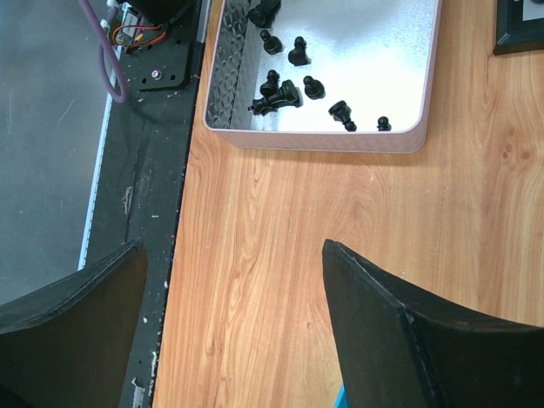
What distance is the metal tray seen at [369, 36] from the robot's fingertips?

256 mm

The black pawn seen at [312, 86] — left of the gripper or not? True or false?

false

Camera-to-black pawn seen at [312, 86] range?

315 mm

